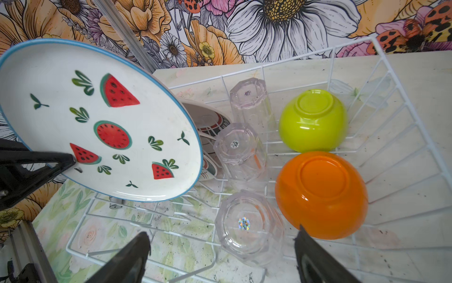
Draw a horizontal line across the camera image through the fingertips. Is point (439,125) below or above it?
Above
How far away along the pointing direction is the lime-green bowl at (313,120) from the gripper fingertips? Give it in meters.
About 0.171 m
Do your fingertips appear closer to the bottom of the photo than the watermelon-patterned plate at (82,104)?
Yes
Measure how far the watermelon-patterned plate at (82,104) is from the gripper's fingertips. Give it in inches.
About 7.3 in
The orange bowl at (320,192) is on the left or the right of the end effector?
Right
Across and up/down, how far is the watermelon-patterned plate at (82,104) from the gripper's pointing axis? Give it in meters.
0.141 m left, 0.053 m up
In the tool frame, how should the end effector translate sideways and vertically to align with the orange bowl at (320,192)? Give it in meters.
0.122 m right, 0.041 m down
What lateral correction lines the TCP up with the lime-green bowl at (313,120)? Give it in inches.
5.6 in right
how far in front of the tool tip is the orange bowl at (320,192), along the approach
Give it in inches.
About 3.4 in
